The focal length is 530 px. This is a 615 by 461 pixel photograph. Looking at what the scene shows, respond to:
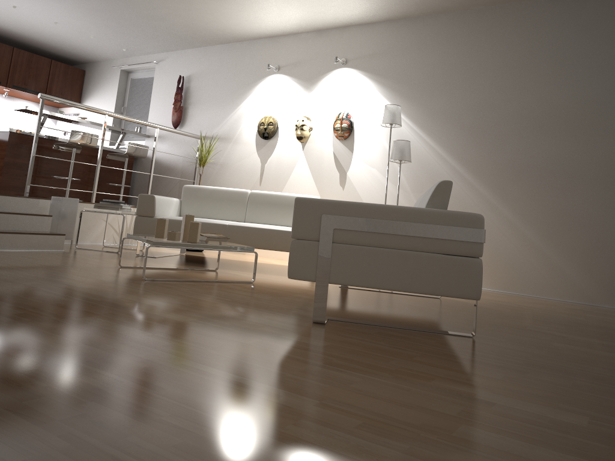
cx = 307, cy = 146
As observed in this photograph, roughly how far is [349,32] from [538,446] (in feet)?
17.7

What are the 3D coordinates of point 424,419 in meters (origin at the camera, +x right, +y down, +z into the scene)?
(0.29, 0.68, 1.32)

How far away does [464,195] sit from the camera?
515 centimetres

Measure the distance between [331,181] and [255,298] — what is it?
121 inches

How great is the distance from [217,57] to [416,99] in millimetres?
3072

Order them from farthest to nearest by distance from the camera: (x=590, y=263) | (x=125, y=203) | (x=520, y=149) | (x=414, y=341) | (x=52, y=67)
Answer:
(x=52, y=67), (x=125, y=203), (x=520, y=149), (x=590, y=263), (x=414, y=341)

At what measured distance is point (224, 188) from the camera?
550 centimetres

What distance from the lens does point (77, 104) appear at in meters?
5.66

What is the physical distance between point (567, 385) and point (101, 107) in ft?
26.8

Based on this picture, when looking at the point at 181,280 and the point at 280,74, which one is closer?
the point at 181,280

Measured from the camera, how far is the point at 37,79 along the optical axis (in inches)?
328

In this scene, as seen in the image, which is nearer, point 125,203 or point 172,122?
point 125,203

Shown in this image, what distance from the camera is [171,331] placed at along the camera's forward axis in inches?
78.8

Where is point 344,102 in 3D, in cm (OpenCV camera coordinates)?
(43, -51, 608)

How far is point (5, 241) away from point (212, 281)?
77.7 inches

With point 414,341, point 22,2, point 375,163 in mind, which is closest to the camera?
point 414,341

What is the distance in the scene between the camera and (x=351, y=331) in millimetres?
2344

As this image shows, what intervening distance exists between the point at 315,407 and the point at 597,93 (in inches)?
171

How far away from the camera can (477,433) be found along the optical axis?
1.25 metres

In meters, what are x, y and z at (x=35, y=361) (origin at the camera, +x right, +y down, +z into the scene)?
(-0.77, 0.61, 1.48)

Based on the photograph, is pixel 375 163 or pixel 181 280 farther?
pixel 375 163

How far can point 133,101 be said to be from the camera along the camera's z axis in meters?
8.41

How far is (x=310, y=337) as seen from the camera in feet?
7.02
